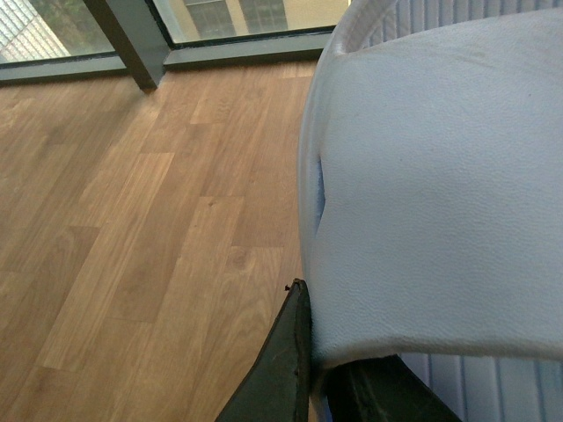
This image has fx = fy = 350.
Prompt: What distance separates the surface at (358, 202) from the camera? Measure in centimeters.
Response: 7.8 cm

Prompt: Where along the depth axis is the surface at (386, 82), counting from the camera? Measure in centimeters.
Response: 9.7 cm

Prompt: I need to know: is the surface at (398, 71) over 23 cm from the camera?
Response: no

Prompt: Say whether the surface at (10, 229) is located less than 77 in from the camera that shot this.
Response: yes

